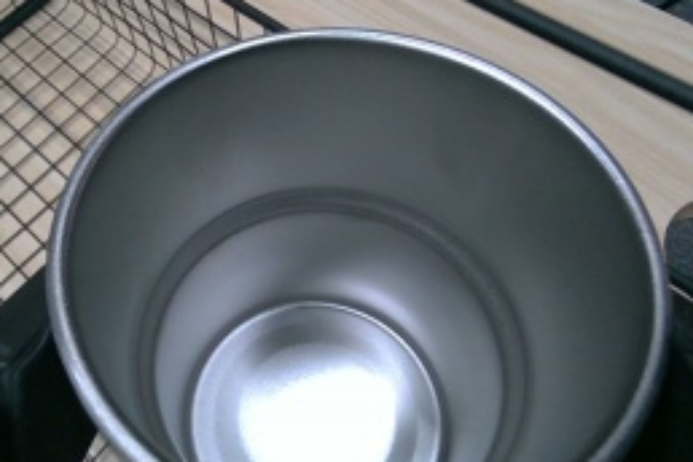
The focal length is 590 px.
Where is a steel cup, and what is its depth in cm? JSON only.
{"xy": [353, 318], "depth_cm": 12.6}
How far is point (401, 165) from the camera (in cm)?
9.9
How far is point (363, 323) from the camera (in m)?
0.125
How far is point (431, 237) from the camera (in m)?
0.106
